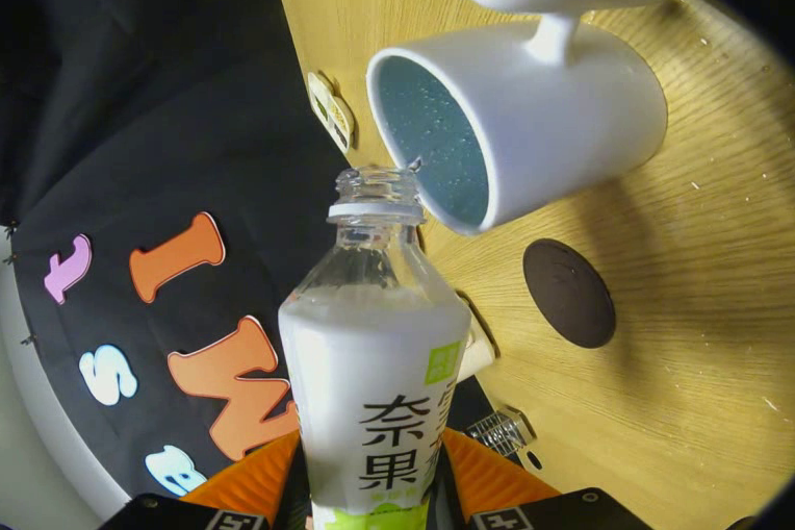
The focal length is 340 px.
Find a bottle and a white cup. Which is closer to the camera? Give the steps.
Bottle: pixel (373, 399), depth ≈ 8.6 cm
White cup: pixel (529, 118), depth ≈ 6.3 cm
Comparison: 6.3 < 8.6
Closer: white cup
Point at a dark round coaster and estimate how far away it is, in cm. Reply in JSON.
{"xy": [568, 293], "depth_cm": 21.6}
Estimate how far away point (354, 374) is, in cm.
8.4
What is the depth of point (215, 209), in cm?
78.0
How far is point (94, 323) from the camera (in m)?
0.78
